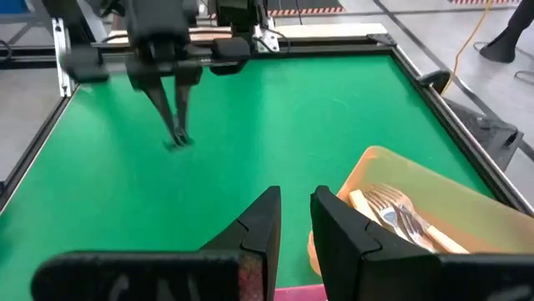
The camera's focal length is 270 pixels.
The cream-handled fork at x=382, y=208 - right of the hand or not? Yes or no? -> yes
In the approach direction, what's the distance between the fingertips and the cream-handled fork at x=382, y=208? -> 8.9 inches
